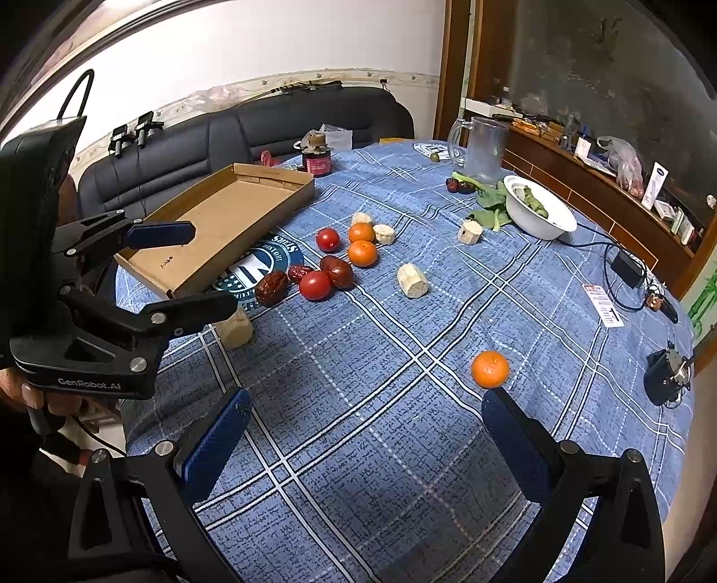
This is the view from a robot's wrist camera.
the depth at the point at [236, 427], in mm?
Approximately 89 millimetres.

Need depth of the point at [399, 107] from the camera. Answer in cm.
Approximately 120.6 centimetres.

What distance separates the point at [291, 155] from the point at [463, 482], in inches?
Approximately 52.5 inches.

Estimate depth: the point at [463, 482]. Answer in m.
Approximately 0.167 metres.

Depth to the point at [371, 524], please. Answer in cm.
Approximately 14.8 centimetres.

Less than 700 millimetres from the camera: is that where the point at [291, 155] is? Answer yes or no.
No.

